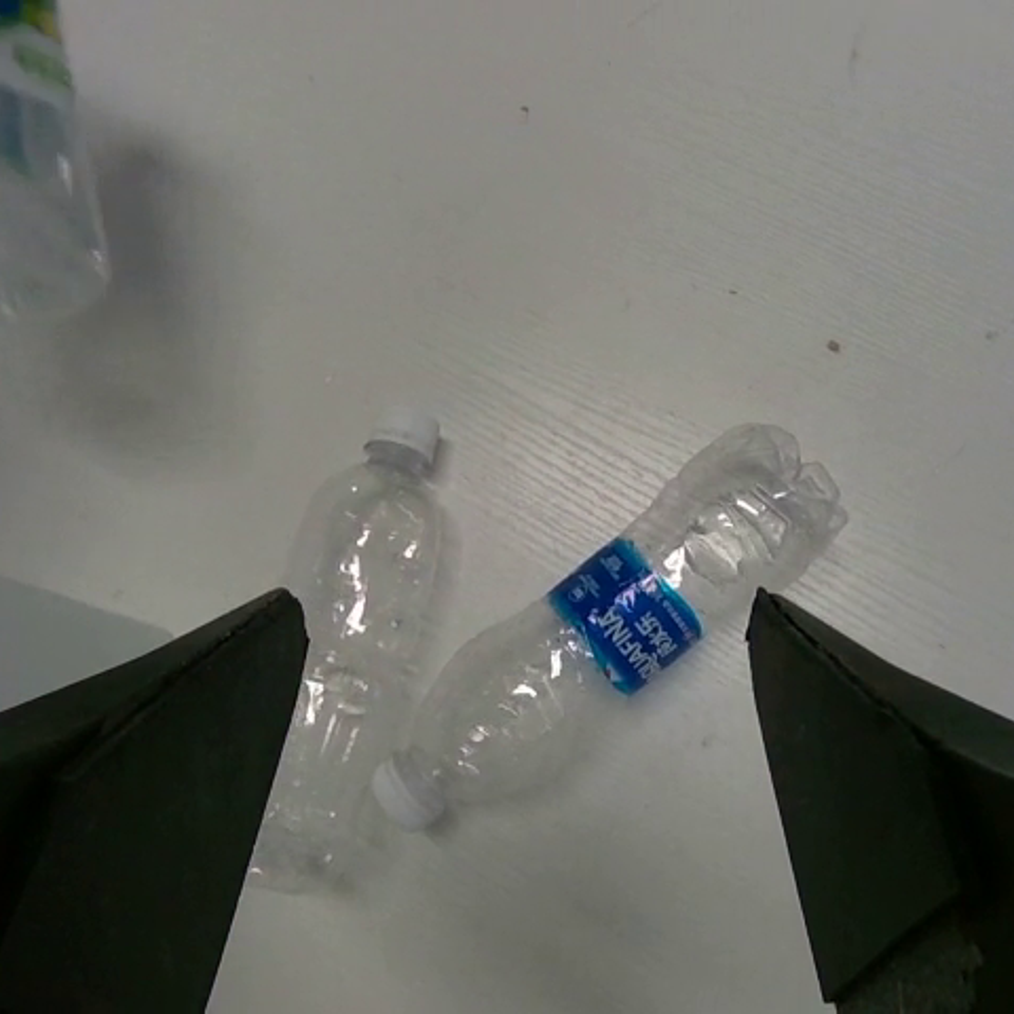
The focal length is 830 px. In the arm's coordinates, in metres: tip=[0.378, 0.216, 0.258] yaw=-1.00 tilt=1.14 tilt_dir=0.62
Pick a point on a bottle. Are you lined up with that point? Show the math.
Bottle: at (744, 518)
Going straight down, the gripper lands at: (606, 683)
Offset right in the picture ≈ 0.064 m
Offset up in the picture ≈ 0.070 m
Picture right, in the arm's axes = (cos(yaw), sin(yaw)) = (cos(-1.00), sin(-1.00)) = (0.540, -0.841)
Picture up, in the arm's axes = (-sin(yaw), cos(yaw)) = (0.841, 0.540)
Move = offset right × picture right + offset up × picture up = 0.064 × (0.540, -0.841) + 0.070 × (0.841, 0.540) = (0.093, -0.016) m
New position = tip + move = (0.378, 0.216) + (0.093, -0.016) = (0.471, 0.200) m
Distance to move = √(0.093² + (-0.016)²) = 0.094 m
Lined up (within 0.02 m)? 0.094 ≥ 0.02, so no
